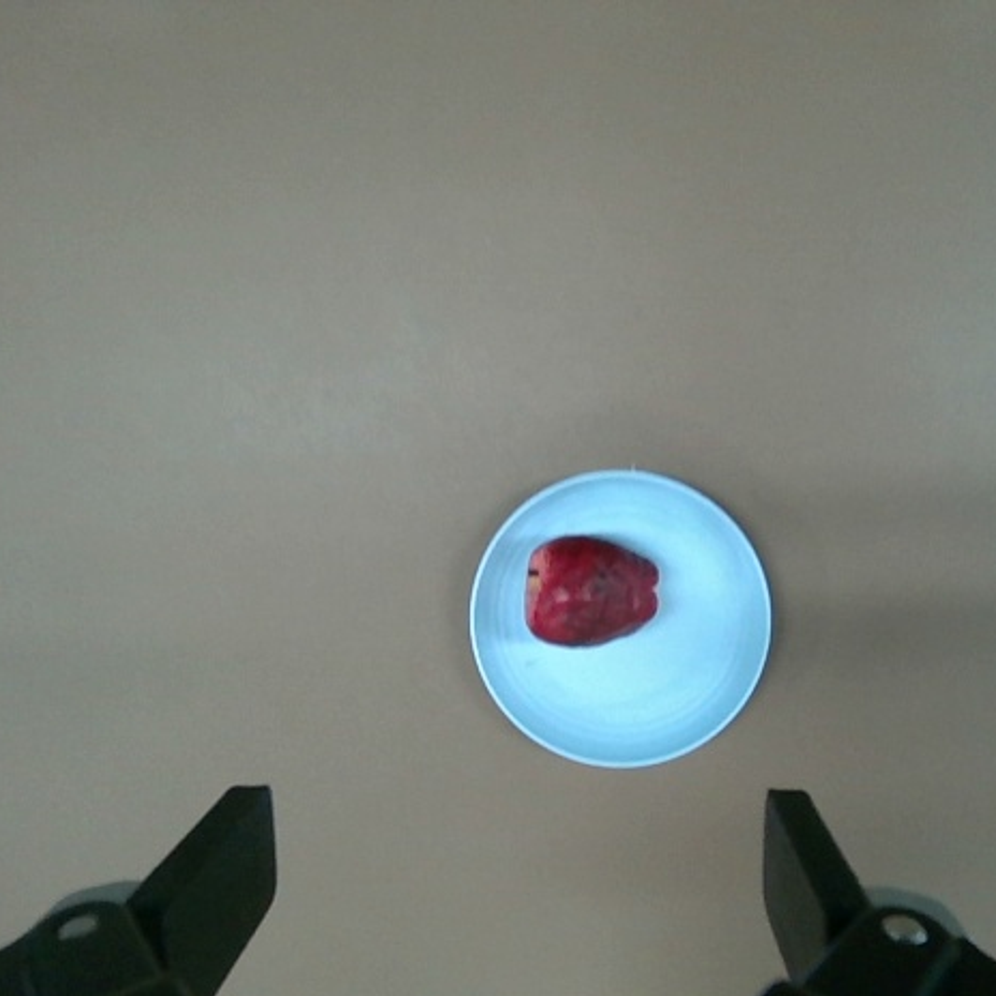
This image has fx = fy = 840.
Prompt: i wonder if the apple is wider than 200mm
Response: no

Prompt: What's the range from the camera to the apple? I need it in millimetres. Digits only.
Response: 509

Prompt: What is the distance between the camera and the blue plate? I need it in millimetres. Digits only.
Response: 565

